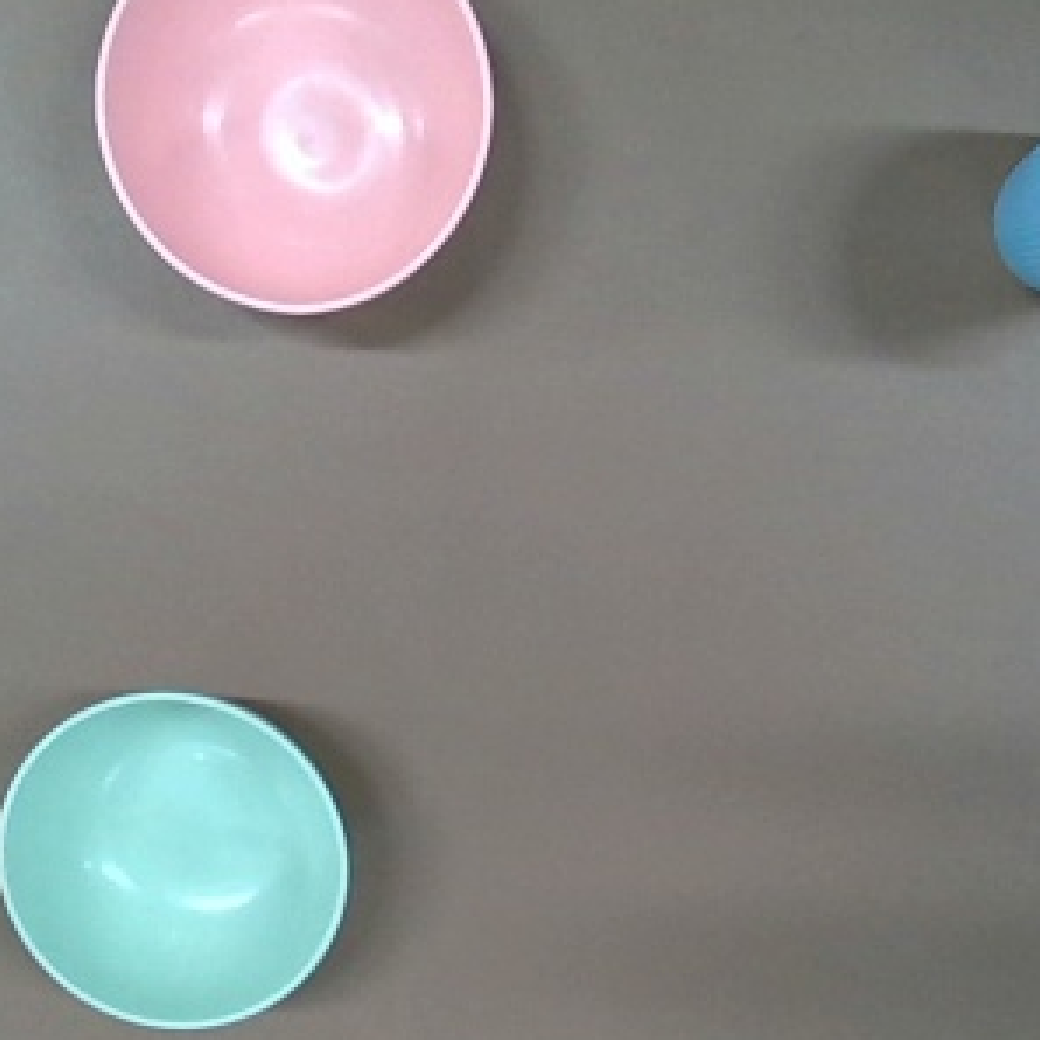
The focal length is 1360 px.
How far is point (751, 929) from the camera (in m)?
0.57
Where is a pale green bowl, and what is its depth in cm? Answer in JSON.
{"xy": [173, 852], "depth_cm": 56.2}
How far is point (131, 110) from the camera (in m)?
0.47
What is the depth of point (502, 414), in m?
0.53
